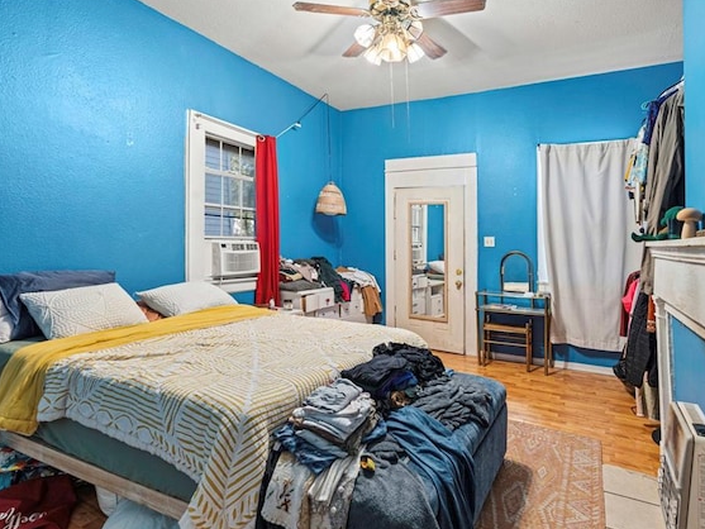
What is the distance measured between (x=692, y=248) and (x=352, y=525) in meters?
1.35

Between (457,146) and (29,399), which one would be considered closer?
(29,399)

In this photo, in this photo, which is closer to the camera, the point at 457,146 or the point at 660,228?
the point at 660,228

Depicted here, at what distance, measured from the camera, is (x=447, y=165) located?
4.70 metres

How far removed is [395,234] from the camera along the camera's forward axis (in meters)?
5.02

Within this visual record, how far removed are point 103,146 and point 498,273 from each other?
381cm

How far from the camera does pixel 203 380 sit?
1631 millimetres

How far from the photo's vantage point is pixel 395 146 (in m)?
5.01

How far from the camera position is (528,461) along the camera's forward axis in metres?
2.33

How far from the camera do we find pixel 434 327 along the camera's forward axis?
15.8ft

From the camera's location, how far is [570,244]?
409cm

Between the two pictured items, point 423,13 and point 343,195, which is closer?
point 423,13

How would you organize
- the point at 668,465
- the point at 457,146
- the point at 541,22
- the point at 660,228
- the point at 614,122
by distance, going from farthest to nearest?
the point at 457,146, the point at 614,122, the point at 541,22, the point at 660,228, the point at 668,465

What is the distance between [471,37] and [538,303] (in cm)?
264

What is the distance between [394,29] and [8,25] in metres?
2.29

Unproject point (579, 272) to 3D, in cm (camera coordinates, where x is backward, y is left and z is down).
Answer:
(-405, -224, 8)

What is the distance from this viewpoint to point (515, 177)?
14.4 ft

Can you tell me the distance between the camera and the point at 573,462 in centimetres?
232

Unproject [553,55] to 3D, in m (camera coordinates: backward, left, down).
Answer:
(-3.64, -1.79, -1.86)

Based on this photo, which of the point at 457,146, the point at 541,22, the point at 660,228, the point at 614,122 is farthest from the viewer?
the point at 457,146

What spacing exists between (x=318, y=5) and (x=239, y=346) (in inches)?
81.0

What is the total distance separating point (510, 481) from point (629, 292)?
206 cm

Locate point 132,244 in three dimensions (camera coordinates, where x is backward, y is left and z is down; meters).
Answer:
(-2.97, 1.60, -0.14)
